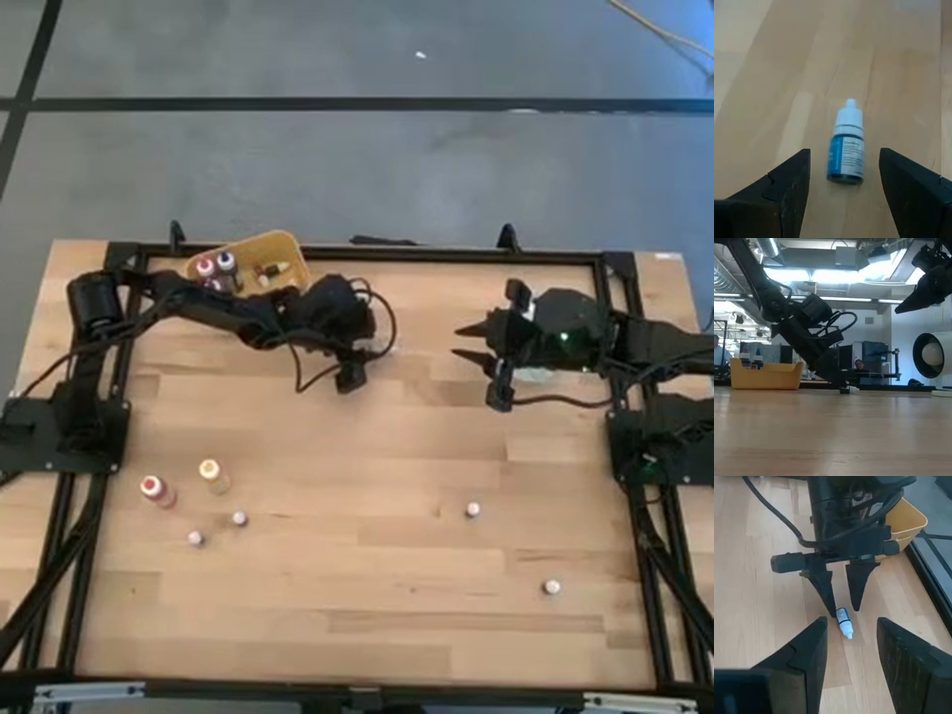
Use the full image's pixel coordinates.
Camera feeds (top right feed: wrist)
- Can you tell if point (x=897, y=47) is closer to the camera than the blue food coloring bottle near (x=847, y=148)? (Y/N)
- N
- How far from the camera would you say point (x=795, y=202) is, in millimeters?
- Maybe 73 millimeters.
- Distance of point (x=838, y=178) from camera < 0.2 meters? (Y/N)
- Y
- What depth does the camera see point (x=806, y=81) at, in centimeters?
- Its depth is about 14.6 centimeters.
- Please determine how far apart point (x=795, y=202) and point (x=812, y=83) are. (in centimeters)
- It's about 8.9 centimeters.
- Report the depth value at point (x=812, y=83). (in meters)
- It's about 0.145 meters away.
